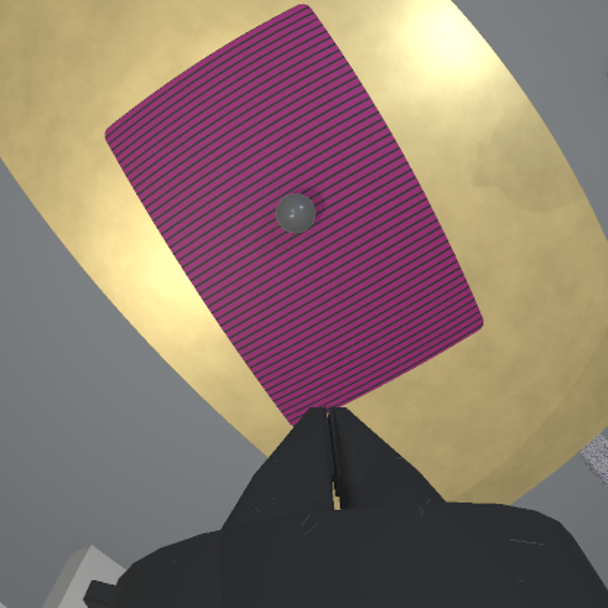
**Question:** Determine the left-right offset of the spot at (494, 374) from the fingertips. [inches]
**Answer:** Right by 9.5 inches.

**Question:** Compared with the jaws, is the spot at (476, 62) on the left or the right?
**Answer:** Right.

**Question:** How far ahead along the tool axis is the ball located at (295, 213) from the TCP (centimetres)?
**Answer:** Around 26.6 centimetres.

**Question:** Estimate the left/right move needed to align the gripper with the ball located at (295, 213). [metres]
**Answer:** Left by 0.013 metres.

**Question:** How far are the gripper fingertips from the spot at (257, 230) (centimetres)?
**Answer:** Around 31.2 centimetres.

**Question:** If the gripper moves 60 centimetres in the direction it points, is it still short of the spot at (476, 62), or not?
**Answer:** No.

